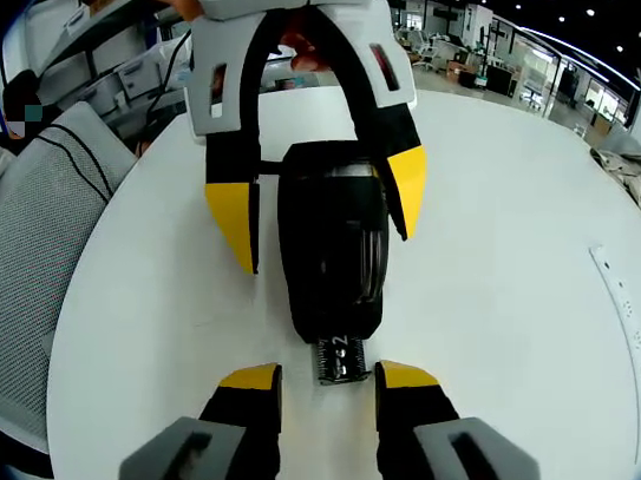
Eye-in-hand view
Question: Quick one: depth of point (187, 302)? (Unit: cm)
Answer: approx. 15.1 cm

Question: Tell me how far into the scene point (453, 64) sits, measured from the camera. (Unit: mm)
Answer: approx. 3028 mm

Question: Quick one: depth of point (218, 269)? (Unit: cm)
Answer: approx. 16.7 cm

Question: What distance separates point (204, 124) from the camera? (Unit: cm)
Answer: approx. 9.0 cm

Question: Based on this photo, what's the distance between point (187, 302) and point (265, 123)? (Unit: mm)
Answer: approx. 272 mm

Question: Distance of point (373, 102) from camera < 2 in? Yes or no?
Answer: no

